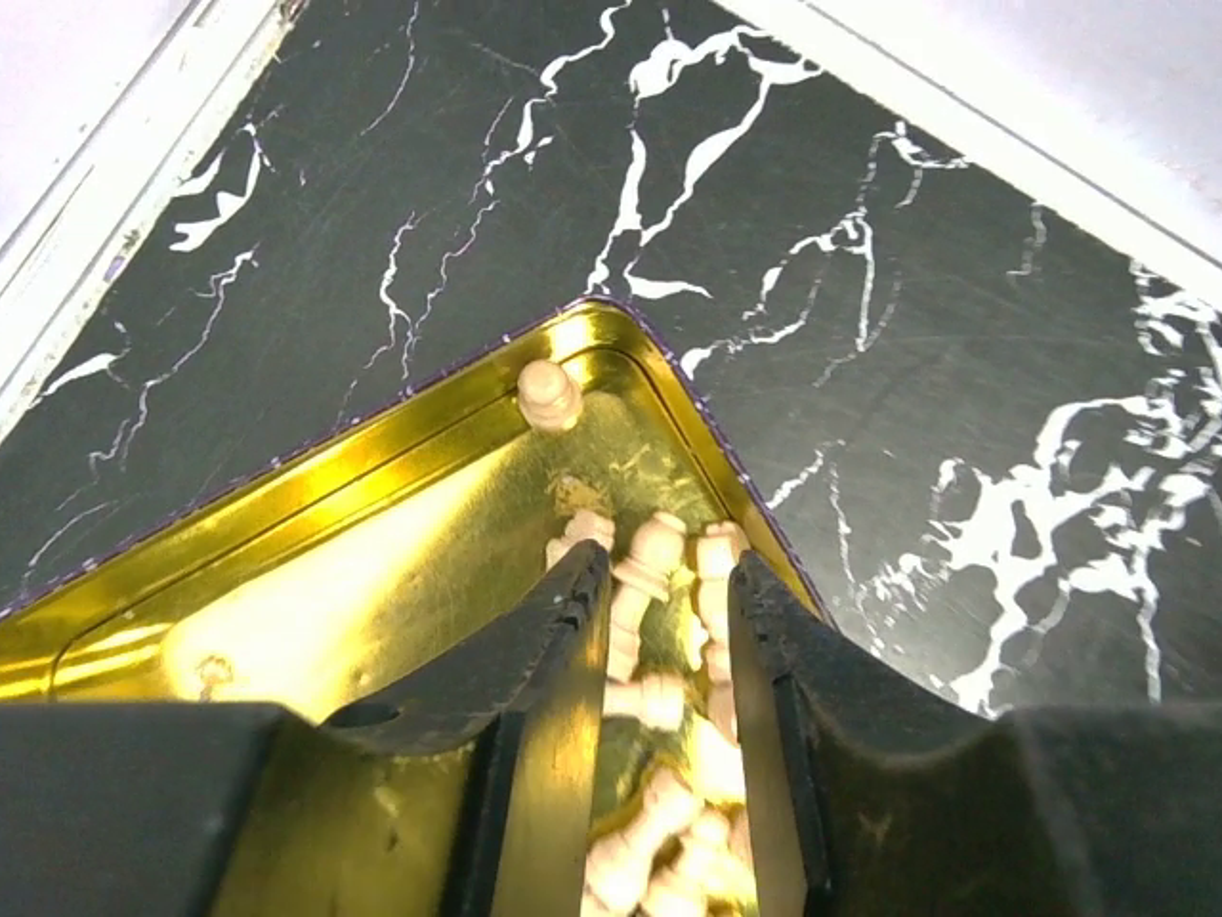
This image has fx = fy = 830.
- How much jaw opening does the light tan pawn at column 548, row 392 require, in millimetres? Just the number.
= 16
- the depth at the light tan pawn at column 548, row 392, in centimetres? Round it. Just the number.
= 21
